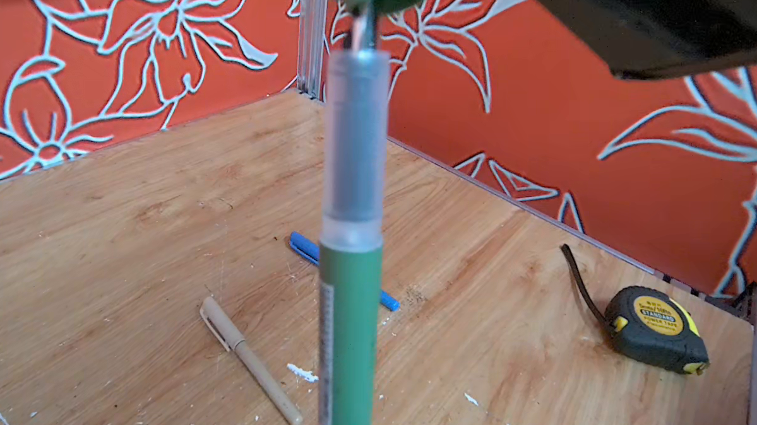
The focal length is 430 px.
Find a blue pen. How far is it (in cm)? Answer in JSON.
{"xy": [304, 245], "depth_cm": 45.5}
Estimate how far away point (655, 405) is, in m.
0.361
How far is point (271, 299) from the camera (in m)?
0.407
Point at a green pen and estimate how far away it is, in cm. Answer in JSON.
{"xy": [350, 330], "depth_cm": 7.8}
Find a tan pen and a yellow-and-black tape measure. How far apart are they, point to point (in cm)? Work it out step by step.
Tan pen: pixel (249, 360), depth ≈ 35.1 cm
Yellow-and-black tape measure: pixel (655, 332), depth ≈ 38.0 cm
Difference in the image plane ≈ 35.7 cm
Depth difference = 38.0 - 35.1 = 2.9 cm
Distance = √(difference in the image plane² + depth difference²) = √(35.7² + 2.9²) = 35.8 cm
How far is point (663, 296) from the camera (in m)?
0.409
